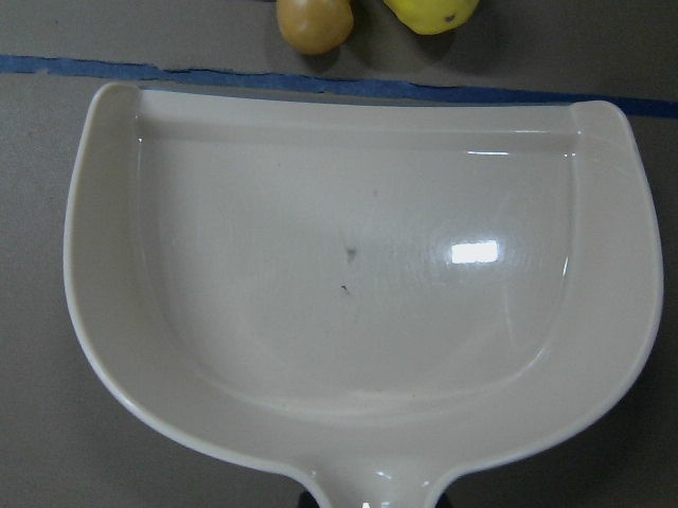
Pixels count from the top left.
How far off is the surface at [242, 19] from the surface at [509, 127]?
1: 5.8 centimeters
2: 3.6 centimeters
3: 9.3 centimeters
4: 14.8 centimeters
4
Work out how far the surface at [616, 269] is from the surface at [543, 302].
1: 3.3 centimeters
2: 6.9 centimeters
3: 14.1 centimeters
1
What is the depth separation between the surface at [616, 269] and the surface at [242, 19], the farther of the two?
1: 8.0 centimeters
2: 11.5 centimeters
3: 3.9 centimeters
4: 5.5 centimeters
3
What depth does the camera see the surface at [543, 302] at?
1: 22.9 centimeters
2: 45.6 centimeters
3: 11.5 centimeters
1
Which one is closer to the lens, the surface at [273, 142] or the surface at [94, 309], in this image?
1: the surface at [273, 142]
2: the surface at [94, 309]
2
